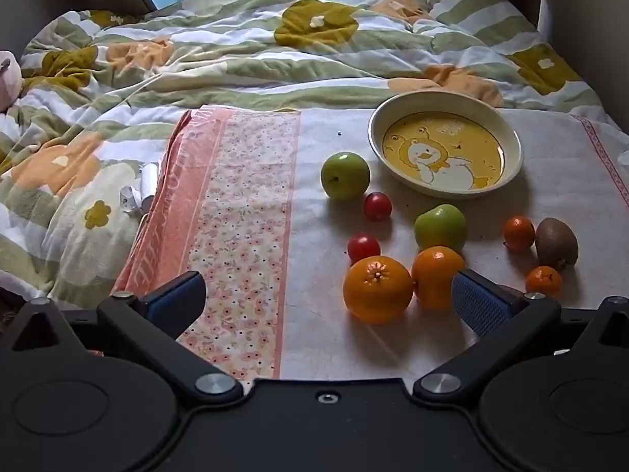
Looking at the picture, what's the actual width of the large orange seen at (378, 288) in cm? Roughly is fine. It measures about 6 centimeters.
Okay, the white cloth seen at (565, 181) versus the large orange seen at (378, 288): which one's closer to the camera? Should be the large orange.
